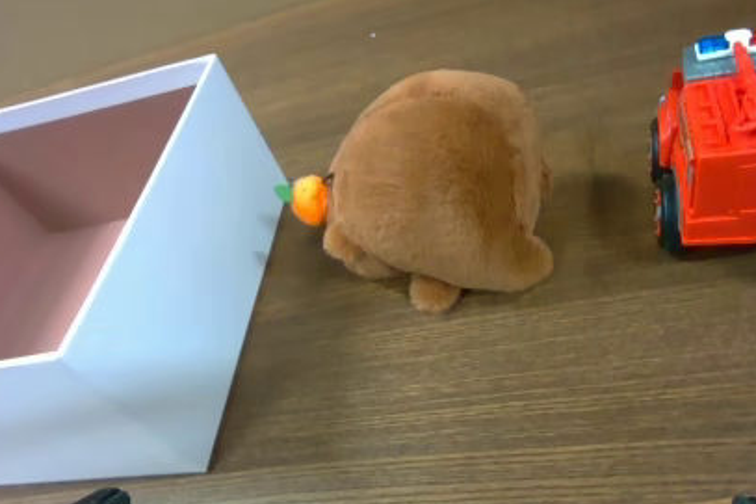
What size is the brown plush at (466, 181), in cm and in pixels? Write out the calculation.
Real size ≈ 10.3 cm
Edges: (322, 224), (545, 159)
Size in pixels = sqrt((545 - 322)^2 + (224 - 159)^2) = 232 px
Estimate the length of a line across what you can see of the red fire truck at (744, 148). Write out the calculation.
Real size ≈ 8.4 cm
Edges: (732, 31), (754, 243)
Size in pixels = sqrt((754 - 732)^2 + (243 - 31)^2) = 213 px
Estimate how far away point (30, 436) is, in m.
0.239
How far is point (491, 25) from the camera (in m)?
0.440
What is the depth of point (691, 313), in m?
0.246
